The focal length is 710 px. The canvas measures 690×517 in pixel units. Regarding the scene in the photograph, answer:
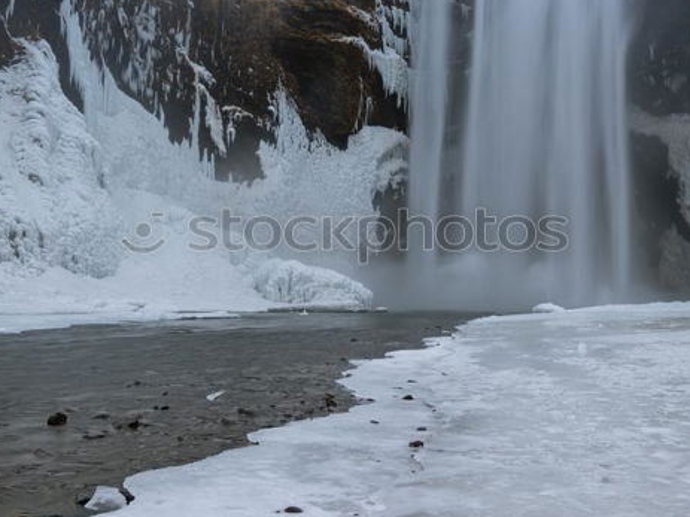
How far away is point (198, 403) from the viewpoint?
7117 mm

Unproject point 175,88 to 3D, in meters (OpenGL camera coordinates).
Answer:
(-8.17, 8.18, -33.94)

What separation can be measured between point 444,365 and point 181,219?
952 inches

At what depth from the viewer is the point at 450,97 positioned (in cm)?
3814

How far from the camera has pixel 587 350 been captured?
11.3 meters

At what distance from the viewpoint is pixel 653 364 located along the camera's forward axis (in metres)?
9.41

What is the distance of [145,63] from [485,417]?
3128cm

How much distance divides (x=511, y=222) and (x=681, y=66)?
11205 millimetres

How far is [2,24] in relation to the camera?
96.1ft

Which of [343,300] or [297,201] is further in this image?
[297,201]

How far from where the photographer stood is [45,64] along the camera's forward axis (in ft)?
98.3

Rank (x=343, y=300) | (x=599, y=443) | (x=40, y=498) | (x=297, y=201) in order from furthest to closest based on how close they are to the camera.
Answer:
(x=297, y=201), (x=343, y=300), (x=599, y=443), (x=40, y=498)

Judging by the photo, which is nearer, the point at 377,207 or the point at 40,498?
the point at 40,498

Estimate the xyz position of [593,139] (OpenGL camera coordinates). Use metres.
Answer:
(12.59, 6.04, -35.79)

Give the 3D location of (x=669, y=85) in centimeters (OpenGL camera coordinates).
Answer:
(1618, 862, -3514)

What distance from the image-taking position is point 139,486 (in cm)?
411

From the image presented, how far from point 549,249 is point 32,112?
83.0 feet

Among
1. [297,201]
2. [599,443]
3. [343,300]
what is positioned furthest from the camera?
[297,201]

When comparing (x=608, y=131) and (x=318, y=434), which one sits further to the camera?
(x=608, y=131)

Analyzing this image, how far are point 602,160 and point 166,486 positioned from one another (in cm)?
3534

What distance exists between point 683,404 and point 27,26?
31111 mm

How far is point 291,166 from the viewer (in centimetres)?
3587

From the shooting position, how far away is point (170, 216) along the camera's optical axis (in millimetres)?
31862
